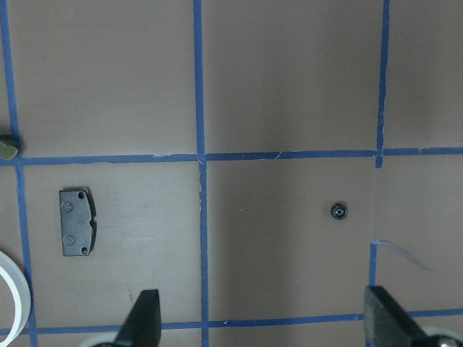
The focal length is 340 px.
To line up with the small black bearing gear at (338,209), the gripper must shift right.
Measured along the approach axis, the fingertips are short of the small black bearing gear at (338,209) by 30 centimetres.
